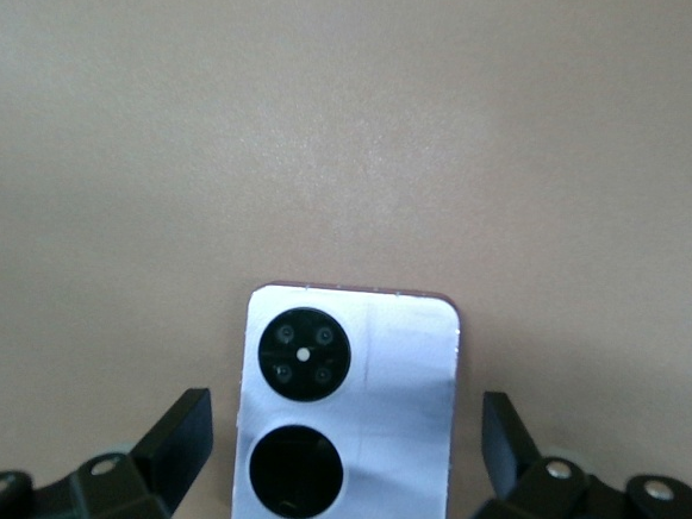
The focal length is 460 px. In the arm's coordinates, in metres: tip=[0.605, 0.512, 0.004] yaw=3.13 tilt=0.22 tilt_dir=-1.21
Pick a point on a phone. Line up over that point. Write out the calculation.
Phone: pixel (348, 412)
Where the gripper would land: (351, 402)
Gap right in the picture ~ 0.000 m
Gap up in the picture ~ -0.002 m
Picture right, in the arm's axes = (cos(yaw), sin(yaw)) = (cos(3.13), sin(3.13)) = (-1.000, 0.012)
Picture up, in the arm's axes = (-sin(yaw), cos(yaw)) = (-0.012, -1.000)
Move = gap right * picture right + gap up * picture up = 0.000 * (-1.000, 0.012) + (-0.002) * (-0.012, -1.000) = (0.000, 0.002) m
Goal = tip + move = (0.605, 0.512) + (0.000, 0.002) = (0.605, 0.514) m
Length of the move = sqrt(0.000**2 + 0.002**2) = 0.002 m
Lined up already (within 0.02 m)? 0.002 < 0.02, so yes
